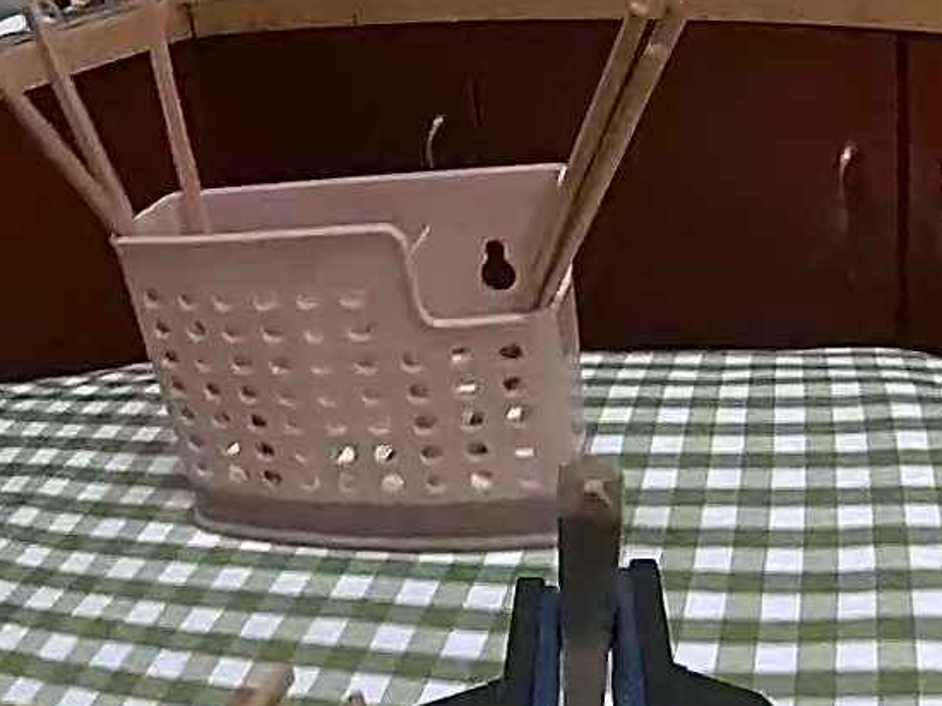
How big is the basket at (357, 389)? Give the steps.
True span ≈ 15.7 cm
Edge pixels: (340, 178), (365, 545)
Apparent span = √((365 - 340)² + (545 - 178)²) = 368 px
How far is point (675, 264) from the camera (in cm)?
79.7
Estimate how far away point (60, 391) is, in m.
0.626
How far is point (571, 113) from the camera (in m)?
0.792
